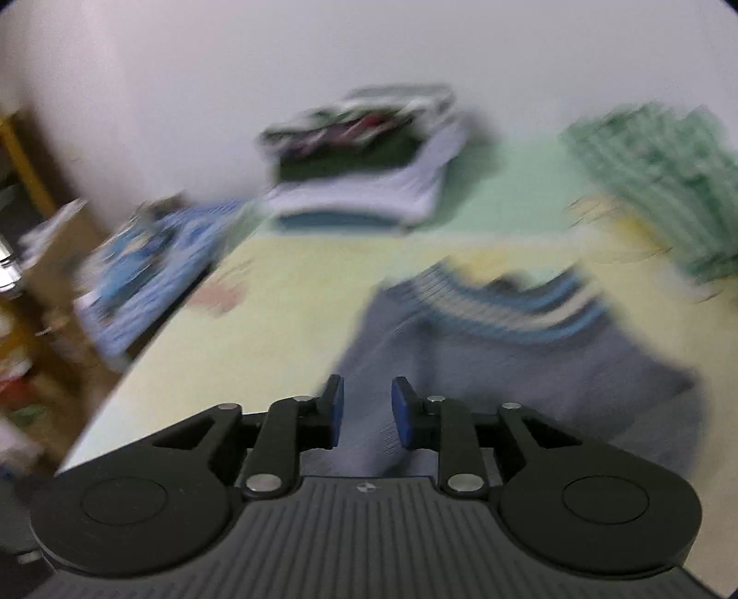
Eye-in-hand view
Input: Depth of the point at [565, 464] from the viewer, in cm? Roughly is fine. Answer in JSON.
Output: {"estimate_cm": 6}
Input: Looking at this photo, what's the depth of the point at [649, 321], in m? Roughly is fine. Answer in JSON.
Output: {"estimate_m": 0.19}
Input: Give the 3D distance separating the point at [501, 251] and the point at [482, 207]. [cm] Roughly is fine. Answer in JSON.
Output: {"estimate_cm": 8}
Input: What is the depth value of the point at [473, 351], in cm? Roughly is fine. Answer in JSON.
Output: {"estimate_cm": 22}
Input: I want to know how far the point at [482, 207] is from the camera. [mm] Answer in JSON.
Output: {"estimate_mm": 355}
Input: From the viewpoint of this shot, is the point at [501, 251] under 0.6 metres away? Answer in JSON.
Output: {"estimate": true}
